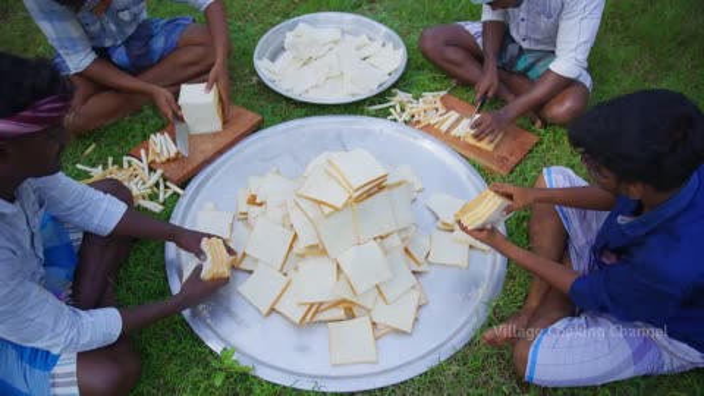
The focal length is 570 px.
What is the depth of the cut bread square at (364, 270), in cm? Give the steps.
Edges: (352, 246), (374, 287)
Physical span ≈ 19.4 cm
Span in pixels = sqrt((374 - 352)^2 + (287 - 246)^2) = 47 px
Depth = focal length * physical span / span in pixels = 570 * 19.4 / 47 = 235.3 cm
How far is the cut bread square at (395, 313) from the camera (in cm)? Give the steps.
Edges: (371, 310), (418, 310)
Physical span ≈ 20.0 cm
Span in pixels = 418 - 371 = 47 px
Depth = focal length * physical span / span in pixels = 570 * 20.0 / 47 = 242.6 cm
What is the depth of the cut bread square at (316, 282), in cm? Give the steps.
Edges: (317, 256), (316, 303)
Physical span ≈ 20.0 cm
Span in pixels = sqrt((317 - 316)^2 + (303 - 256)^2) = 47 px
Depth = focal length * physical span / span in pixels = 570 * 20.0 / 47 = 242.6 cm
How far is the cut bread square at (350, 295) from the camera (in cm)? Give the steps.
Edges: (336, 284), (376, 300)
Physical span ≈ 18.4 cm
Span in pixels = sqrt((376 - 336)^2 + (300 - 284)^2) = 43 px
Depth = focal length * physical span / span in pixels = 570 * 18.4 / 43 = 243.9 cm
